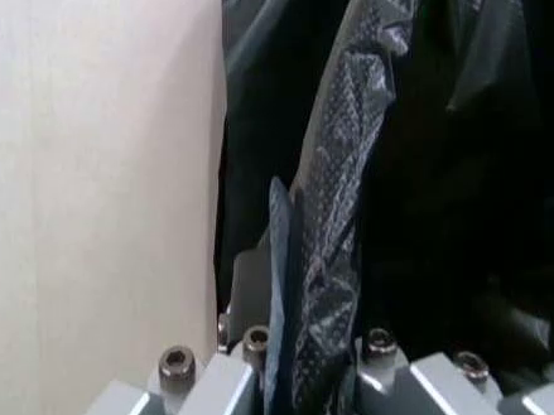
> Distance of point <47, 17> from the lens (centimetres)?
Approximately 33 centimetres.
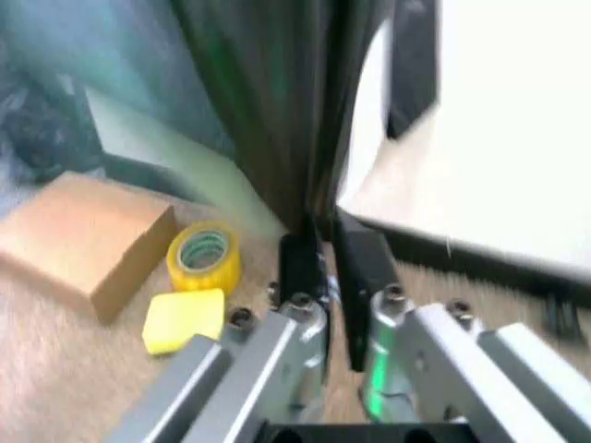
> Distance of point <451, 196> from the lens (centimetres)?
Approximately 45 centimetres.
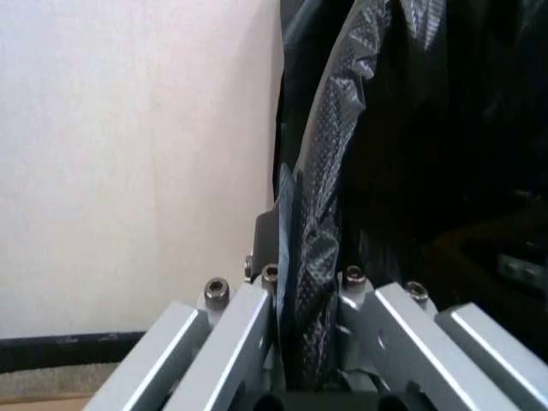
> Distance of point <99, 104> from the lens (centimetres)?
Approximately 34 centimetres.
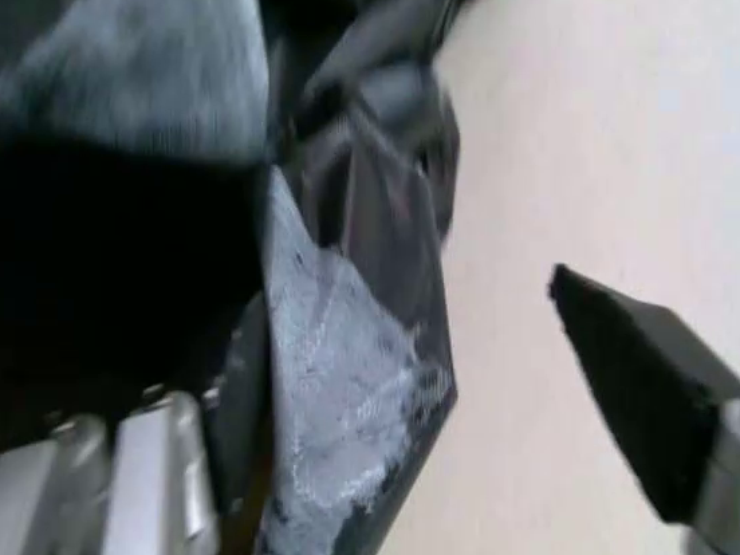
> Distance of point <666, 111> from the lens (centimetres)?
Approximately 31 centimetres.
